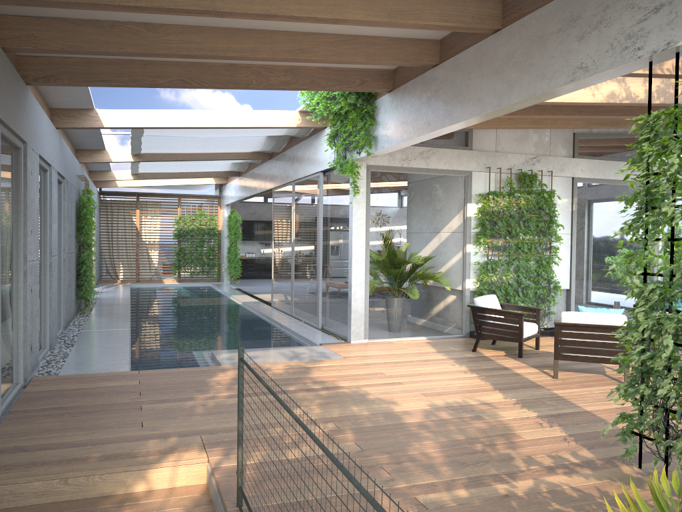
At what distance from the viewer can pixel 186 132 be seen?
1014 cm

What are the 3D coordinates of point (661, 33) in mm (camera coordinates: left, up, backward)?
(-1978, 1377, -3651)

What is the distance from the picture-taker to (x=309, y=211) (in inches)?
428

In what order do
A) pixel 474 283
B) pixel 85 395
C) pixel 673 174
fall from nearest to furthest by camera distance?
1. pixel 673 174
2. pixel 85 395
3. pixel 474 283

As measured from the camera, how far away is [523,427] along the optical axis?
488 centimetres

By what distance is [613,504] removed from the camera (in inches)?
136

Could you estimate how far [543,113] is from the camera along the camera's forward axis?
8.15m

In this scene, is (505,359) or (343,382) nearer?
(343,382)

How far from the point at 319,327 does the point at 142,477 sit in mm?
6403

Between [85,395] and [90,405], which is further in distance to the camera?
[85,395]

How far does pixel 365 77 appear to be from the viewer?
7300 millimetres

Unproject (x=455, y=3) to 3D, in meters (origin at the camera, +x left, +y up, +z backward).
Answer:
(-0.99, 2.18, -5.10)

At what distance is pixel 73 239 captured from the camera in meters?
11.0

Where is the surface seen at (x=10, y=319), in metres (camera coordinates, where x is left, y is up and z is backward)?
(3.13, -0.60, -5.60)

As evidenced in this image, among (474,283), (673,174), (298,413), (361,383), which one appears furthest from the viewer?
(474,283)

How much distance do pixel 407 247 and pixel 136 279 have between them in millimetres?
14094

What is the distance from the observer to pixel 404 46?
6.18 metres

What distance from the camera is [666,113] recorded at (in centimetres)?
373

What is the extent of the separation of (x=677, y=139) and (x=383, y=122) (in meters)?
4.39

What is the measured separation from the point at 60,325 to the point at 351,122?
5702 mm

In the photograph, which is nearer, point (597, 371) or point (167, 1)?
point (167, 1)

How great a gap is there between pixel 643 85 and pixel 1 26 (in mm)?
7269

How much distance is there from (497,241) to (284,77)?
4.43 meters
